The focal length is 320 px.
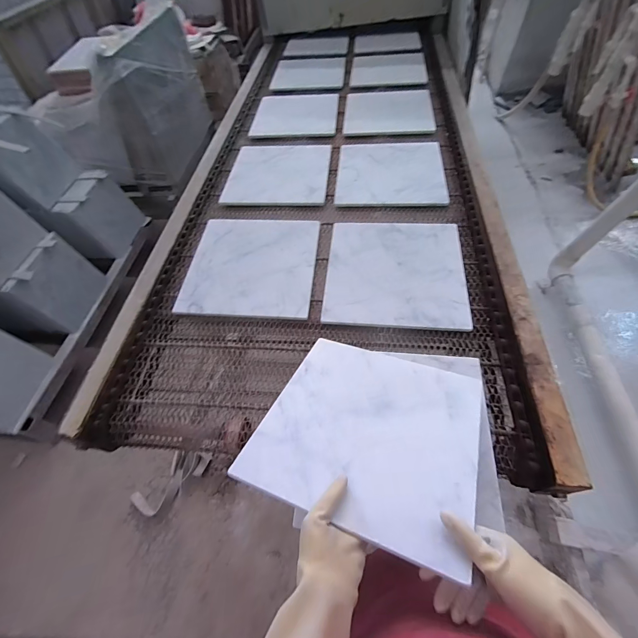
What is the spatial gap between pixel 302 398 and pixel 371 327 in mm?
223

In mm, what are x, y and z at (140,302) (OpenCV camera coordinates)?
(-405, -37, 730)

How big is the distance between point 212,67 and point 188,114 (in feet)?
1.902

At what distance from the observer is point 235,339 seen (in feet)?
2.215

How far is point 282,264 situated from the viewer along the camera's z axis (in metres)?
0.765

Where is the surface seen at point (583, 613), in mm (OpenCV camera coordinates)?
(233, 260, 283)

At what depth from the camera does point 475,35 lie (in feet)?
3.359

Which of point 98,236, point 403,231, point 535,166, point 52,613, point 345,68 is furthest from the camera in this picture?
point 535,166

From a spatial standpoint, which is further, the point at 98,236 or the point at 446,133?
the point at 98,236

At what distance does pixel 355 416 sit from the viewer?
0.492 metres

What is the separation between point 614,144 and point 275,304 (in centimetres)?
216.7

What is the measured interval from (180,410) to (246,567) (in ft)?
2.495

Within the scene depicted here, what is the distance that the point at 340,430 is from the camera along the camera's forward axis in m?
0.474

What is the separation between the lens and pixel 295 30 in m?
1.594

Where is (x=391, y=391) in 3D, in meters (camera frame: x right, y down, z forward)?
(0.120, 0.120, 0.528)

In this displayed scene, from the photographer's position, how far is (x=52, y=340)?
1313 millimetres

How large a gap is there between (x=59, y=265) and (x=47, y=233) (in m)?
0.134

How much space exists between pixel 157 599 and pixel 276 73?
1995 millimetres

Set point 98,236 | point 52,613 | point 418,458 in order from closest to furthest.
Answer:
1. point 418,458
2. point 52,613
3. point 98,236

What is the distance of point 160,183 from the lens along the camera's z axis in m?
1.772

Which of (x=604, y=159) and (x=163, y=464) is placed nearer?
(x=163, y=464)

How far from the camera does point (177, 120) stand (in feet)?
5.882
